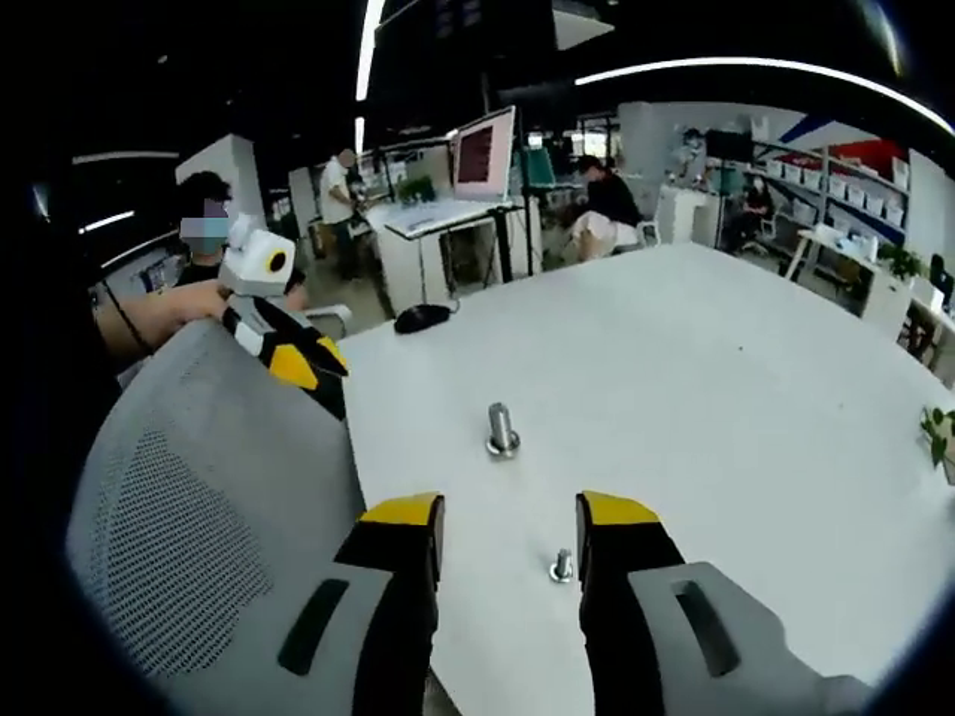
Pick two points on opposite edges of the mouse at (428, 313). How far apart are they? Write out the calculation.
Physical size ≈ 11.1 cm
Opposite edges: (395, 325), (448, 307)
Size in pixels = √((448 - 395)² + (325 - 307)²) = 56 px
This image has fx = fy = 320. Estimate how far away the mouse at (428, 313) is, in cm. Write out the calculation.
Distance = focal length · physical size / size in pixels = 320 · 11.1 / 56 = 63.4 cm
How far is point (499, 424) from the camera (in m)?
0.304
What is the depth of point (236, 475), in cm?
17.9
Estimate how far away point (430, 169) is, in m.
3.125
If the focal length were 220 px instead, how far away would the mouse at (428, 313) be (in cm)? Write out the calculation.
Distance = focal length · physical size / size in pixels = 220 · 11.1 / 56 = 43.6 cm
